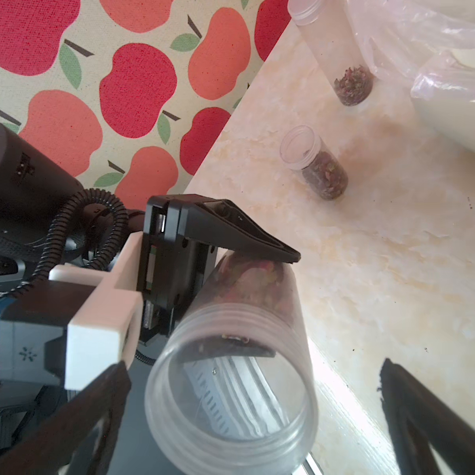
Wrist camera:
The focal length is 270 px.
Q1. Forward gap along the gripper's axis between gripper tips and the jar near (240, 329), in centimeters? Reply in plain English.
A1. Along the gripper's pointing direction, the jar near (240, 329) lies ahead of the fingertips by 0.9 centimeters.

